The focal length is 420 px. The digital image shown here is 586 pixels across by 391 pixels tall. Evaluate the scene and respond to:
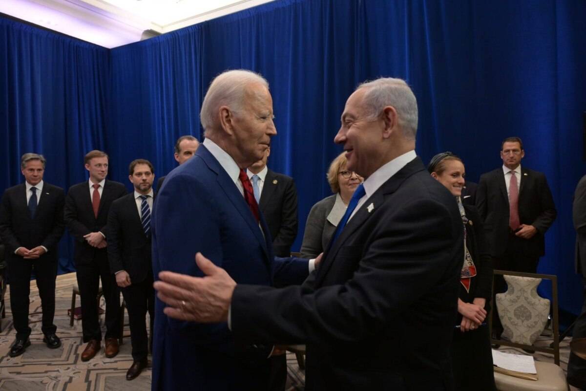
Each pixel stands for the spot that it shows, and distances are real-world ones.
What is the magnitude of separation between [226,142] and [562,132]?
4.02m

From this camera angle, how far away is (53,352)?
11.7 feet

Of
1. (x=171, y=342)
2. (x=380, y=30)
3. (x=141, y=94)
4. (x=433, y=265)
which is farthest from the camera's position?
(x=141, y=94)

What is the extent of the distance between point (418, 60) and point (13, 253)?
4.55m

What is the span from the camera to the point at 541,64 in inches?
165

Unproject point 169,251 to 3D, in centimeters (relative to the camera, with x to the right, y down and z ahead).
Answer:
(-32, 15, 108)

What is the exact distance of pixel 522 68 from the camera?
14.0ft

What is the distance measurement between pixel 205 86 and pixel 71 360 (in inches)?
181

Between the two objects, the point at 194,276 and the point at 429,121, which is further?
the point at 429,121

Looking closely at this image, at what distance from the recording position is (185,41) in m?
6.95

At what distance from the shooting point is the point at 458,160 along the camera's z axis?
238 centimetres

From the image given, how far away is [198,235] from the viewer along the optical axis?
109cm

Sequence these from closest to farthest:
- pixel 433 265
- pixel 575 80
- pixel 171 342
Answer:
pixel 433 265
pixel 171 342
pixel 575 80

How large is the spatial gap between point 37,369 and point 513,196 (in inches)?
173

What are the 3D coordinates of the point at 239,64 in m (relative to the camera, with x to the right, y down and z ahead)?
(-0.82, -2.01, 6.38)

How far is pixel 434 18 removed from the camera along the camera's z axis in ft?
15.4

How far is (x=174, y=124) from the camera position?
7.16 m

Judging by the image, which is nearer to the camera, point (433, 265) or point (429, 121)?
point (433, 265)

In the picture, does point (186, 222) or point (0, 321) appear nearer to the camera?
point (186, 222)

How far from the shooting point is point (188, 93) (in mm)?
6953

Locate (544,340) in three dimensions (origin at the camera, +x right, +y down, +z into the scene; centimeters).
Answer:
(229, 132, 377)

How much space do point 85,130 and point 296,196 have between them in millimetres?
5821

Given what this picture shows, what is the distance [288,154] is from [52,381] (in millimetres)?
3824
